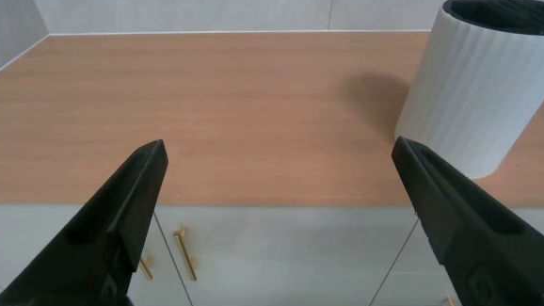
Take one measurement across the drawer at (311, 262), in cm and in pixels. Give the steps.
True size ≈ 39.6 cm
Edges: (175, 262), (390, 263)
Size in pixels = √((390 - 175)² + (263 - 262)²) = 215 px
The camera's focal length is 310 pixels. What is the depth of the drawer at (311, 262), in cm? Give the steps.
Depth = focal length · true size / size in pixels = 310 · 39.6 / 215 = 57.1 cm
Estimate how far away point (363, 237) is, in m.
0.491
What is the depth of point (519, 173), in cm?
43.9
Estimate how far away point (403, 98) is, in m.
0.590
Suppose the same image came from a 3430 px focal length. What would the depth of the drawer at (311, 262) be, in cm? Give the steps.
Depth = focal length · true size / size in pixels = 3430 · 39.6 / 215 = 631.8 cm
